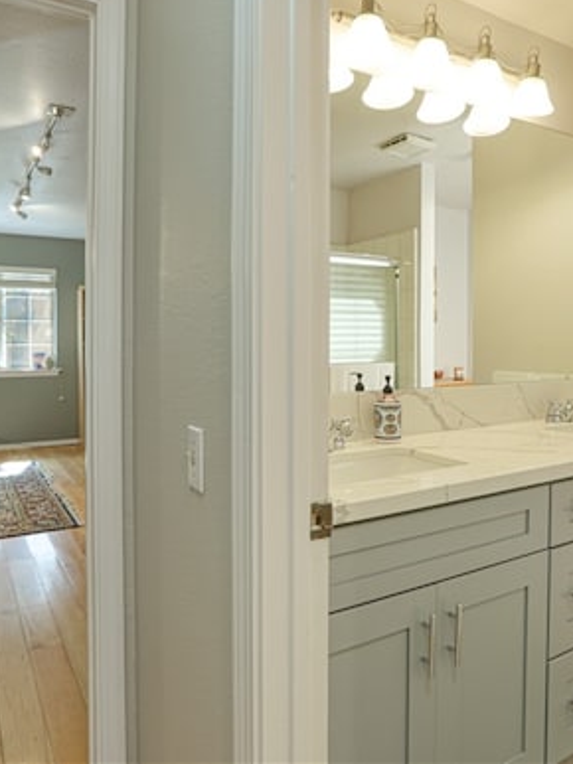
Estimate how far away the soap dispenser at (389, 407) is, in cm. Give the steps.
Endpoints: (387, 374), (387, 440)
True span ≈ 20.9 cm
Apparent span = 440 − 374 = 66 px
Focal length ≈ 600 px
Distance from the camera = focal length × true span ÷ apparent span = 600 × 20.9 ÷ 66 = 190.0 cm
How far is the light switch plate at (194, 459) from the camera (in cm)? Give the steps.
Endpoints: (195, 425), (195, 493)
True span ≈ 11.9 cm
Apparent span = 493 − 425 = 68 px
Distance from the camera = focal length × true span ÷ apparent span = 600 × 11.9 ÷ 68 = 105.0 cm
